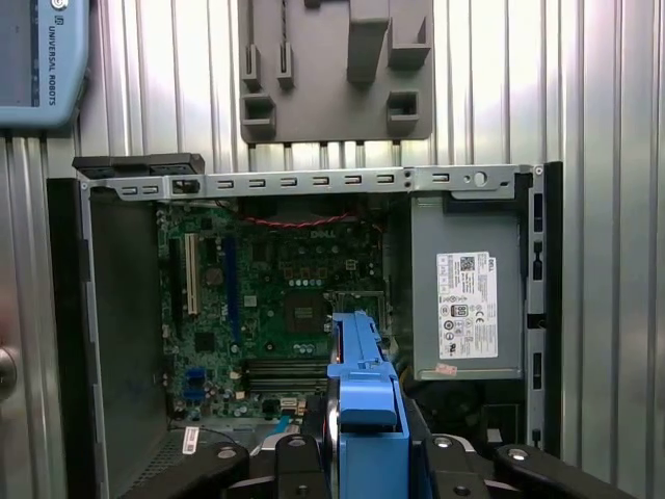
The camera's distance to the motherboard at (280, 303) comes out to 447 mm.
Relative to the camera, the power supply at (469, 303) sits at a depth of 299 mm.
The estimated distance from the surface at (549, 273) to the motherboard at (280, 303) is 267 mm.
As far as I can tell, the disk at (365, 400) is 124 mm from the camera.
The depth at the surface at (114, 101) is 458 mm.
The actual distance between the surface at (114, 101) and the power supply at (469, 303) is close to 432 mm.
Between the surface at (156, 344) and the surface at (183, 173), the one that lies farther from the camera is the surface at (156, 344).
